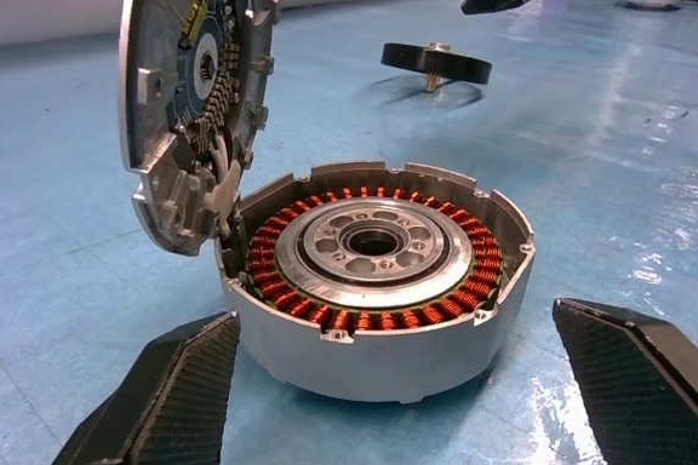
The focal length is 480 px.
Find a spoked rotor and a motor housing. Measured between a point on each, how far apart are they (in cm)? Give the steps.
Spoked rotor: pixel (438, 63), depth ≈ 32.1 cm
Motor housing: pixel (376, 285), depth ≈ 12.8 cm
Difference across the image ≈ 14.7 cm
Depth difference = 32.1 − 12.8 = 19.3 cm
Distance = √(difference across the image² + depth difference²) = √(14.7² + 19.3²) = 24.3 cm
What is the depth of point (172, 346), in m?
0.079
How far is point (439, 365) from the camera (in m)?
0.112
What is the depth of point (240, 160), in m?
0.144
